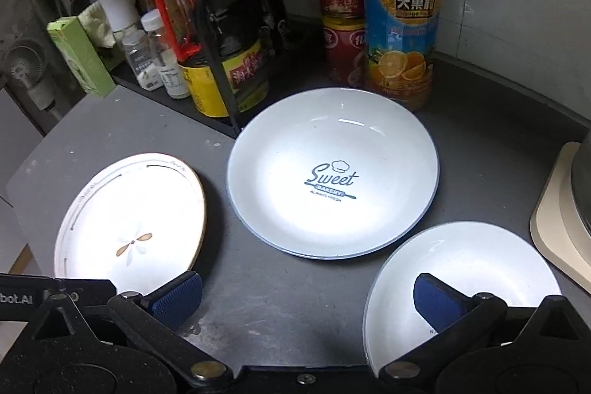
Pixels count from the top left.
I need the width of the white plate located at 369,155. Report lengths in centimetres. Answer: About 19.9 cm.
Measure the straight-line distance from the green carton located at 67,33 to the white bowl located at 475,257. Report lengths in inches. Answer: About 24.2 in.
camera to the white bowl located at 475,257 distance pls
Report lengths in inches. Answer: About 9.6 in.
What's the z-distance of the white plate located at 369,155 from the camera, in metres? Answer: About 0.323 m.
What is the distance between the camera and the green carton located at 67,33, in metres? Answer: About 0.363 m.
